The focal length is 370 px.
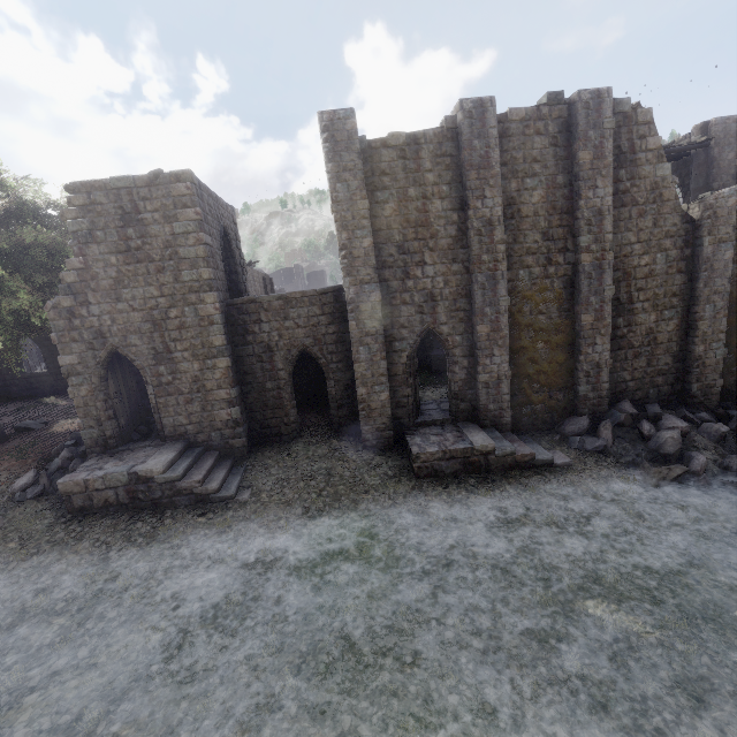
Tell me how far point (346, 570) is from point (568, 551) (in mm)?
6318

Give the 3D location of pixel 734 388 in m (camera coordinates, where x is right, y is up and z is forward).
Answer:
(16.19, -0.89, 16.31)

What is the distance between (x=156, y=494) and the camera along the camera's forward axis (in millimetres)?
12625

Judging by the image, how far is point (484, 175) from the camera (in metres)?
13.5

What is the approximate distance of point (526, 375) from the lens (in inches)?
610

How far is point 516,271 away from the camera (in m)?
14.6

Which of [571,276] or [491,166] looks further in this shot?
[571,276]

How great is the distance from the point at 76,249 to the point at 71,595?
36.1 feet

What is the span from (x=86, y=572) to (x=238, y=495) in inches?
175

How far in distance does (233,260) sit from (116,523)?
1146 cm

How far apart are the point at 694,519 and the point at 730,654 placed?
478 centimetres

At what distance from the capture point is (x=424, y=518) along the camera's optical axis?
468 inches

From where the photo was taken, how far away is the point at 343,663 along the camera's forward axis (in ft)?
25.9

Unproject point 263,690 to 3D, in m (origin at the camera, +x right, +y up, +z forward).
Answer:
(-2.14, -6.54, 7.49)

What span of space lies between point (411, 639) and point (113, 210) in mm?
15948

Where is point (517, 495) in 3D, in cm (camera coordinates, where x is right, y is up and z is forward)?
(509, -434, 1258)

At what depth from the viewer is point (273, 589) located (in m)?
9.80

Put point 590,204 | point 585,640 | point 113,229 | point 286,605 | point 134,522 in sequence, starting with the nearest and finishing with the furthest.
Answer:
point 585,640 → point 286,605 → point 134,522 → point 113,229 → point 590,204

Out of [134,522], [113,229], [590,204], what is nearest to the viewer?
[134,522]

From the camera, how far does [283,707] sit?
7168 mm

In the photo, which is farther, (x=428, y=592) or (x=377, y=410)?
(x=377, y=410)

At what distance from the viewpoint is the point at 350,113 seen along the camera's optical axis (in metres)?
12.8

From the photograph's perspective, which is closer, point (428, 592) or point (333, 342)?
point (428, 592)
